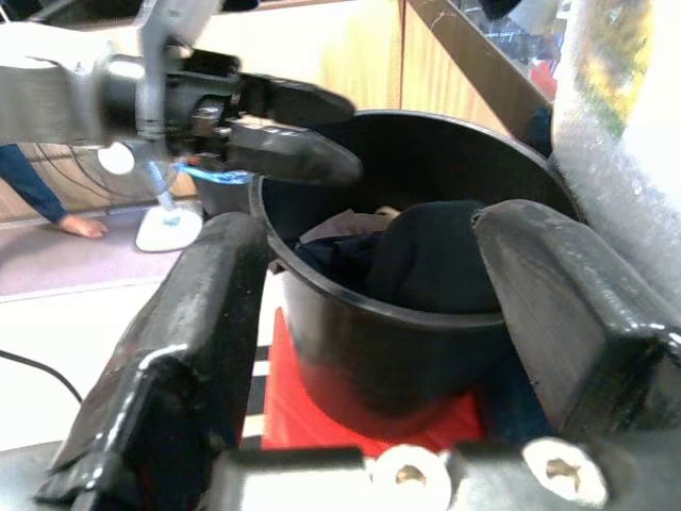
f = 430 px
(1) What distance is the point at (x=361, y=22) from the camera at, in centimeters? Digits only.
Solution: 114.0
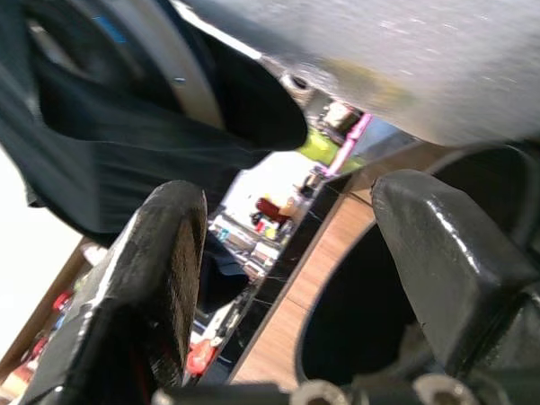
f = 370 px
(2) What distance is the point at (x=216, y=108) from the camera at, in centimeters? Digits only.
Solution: 38.4
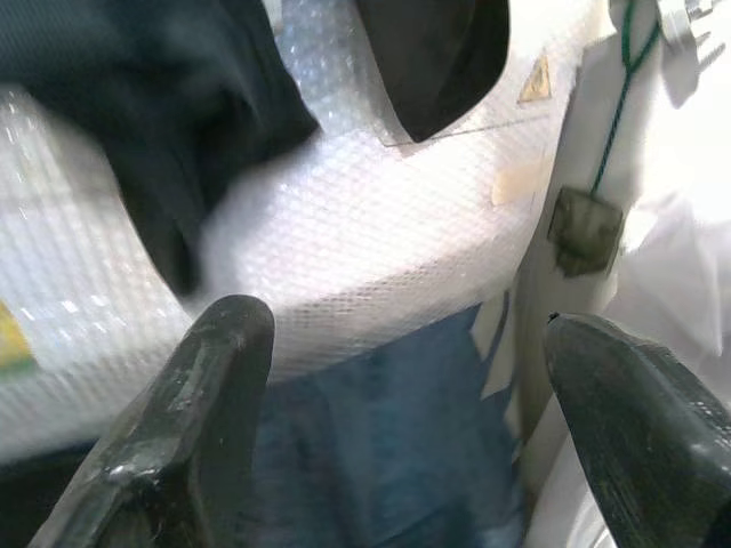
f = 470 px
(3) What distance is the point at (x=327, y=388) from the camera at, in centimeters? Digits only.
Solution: 39.5
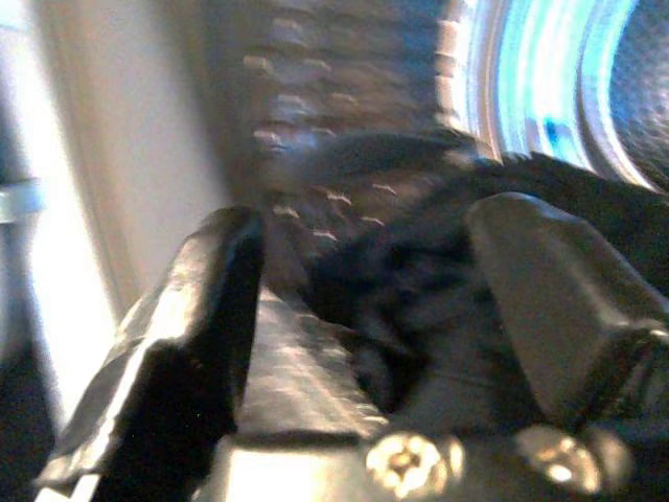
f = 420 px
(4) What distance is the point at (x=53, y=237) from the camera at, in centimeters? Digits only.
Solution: 21.3
